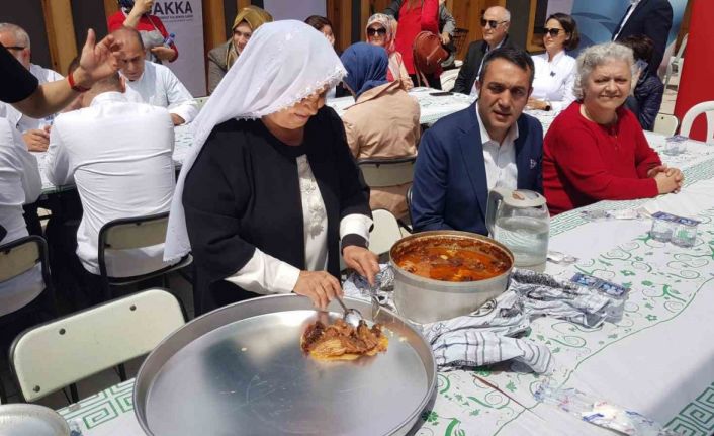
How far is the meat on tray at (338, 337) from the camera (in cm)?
146.4
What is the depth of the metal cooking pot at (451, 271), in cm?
155.1
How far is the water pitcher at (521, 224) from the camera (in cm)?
200.0
